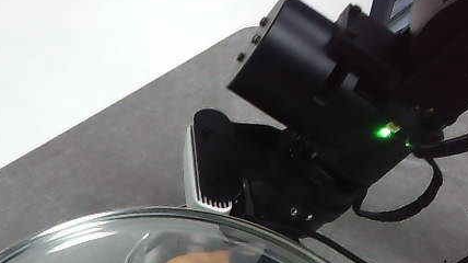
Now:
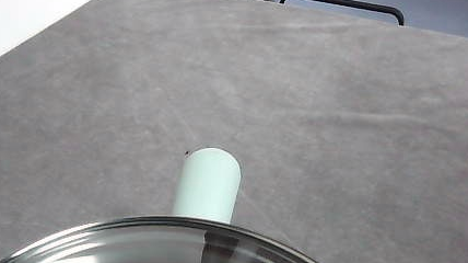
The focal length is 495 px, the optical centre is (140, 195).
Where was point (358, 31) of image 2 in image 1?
hidden
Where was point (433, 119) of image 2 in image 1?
[450, 172]
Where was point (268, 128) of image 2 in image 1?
hidden
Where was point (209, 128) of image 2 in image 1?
hidden
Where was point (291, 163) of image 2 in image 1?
hidden
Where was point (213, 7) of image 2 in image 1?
hidden
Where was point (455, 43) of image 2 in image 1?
out of view
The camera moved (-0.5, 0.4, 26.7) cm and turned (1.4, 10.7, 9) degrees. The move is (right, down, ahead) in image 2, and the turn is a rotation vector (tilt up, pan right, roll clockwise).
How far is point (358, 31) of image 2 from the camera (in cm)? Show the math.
In image 1: hidden, so can't triangulate
Depth by eye ≈ 65.0 cm
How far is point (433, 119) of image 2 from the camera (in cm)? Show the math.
In image 1: (450, 172)
Lens distortion: small
With the camera's turn undone = (450, 172) rotated by (-1.4, -10.7, -9) degrees = (328, 149)
Parallax in x = 328 − 433 = -105 px
Pixels from centre = 328 − 140 = 188 px
Depth = (focal length × move right − pixels from centre × move ahead) ÷ parallax = (495 × (-0.5) − 188 × 26.7) ÷ (-105) = (-247.5 − 5019.6) ÷ (-105) = -5267.1 ÷ (-105) = 50.2 cm
